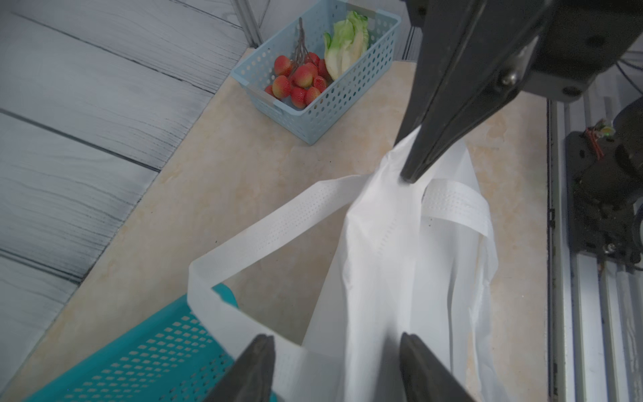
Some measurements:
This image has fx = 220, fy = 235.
**Question:** Is it the point at (563, 128) or the point at (498, 106) that's closer to the camera?
(a) the point at (498, 106)
(b) the point at (563, 128)
**Answer:** (a)

**Question:** The light-blue basket at (327, 111) to the handle strap at (278, 222), how far?
(a) 15 cm
(b) 32 cm
**Answer:** (b)

**Question:** Who is nearer to the camera, the point at (362, 232) or the handle strap at (278, 222)?
(a) the point at (362, 232)
(b) the handle strap at (278, 222)
**Answer:** (a)

**Question:** How far off is the point at (534, 147) from whoever took this picture?
(a) 18 cm
(b) 38 cm
(c) 79 cm
**Answer:** (b)

**Question:** how far between the point at (563, 128) and the point at (534, 147)
(a) 4 cm
(b) 6 cm
**Answer:** (b)

**Question:** Can you tell how far the point at (372, 68) is from the camera?
(a) 45 cm
(b) 69 cm
(c) 29 cm
(d) 105 cm
**Answer:** (a)

**Question:** For this photo, is the point at (110, 357) or the light-blue basket at (327, 111) closer to the camera?
(a) the light-blue basket at (327, 111)
(b) the point at (110, 357)
**Answer:** (b)

**Question:** Estimate the distance that separates the point at (73, 38) and the point at (498, 106).
(a) 109 cm
(b) 30 cm
(c) 57 cm
(d) 16 cm
**Answer:** (c)

